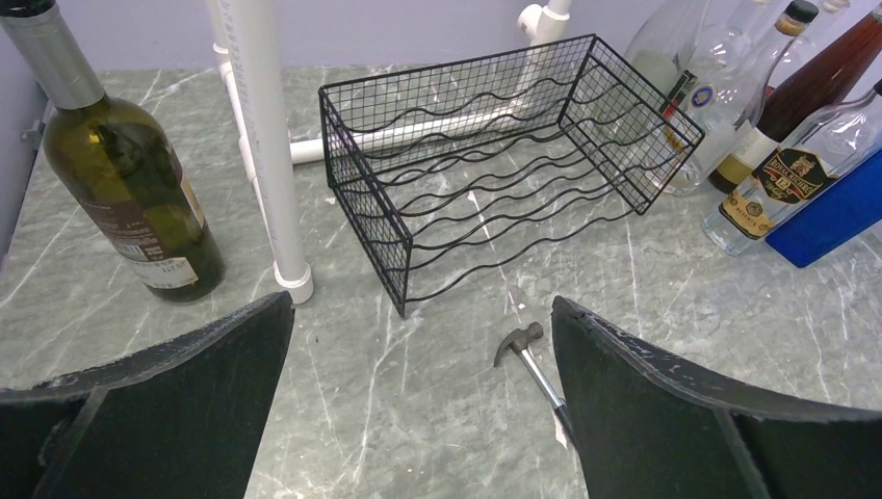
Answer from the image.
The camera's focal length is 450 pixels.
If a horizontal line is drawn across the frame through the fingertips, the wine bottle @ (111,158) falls above it.
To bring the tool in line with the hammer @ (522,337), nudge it right.
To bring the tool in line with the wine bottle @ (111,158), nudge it left.
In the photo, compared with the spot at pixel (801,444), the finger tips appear higher.
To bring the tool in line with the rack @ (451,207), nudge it right.
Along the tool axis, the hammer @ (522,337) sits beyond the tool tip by 14.5 centimeters.
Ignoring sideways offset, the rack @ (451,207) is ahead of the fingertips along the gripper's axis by 32.4 centimeters.
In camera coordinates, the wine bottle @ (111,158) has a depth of 30.1 centimeters.
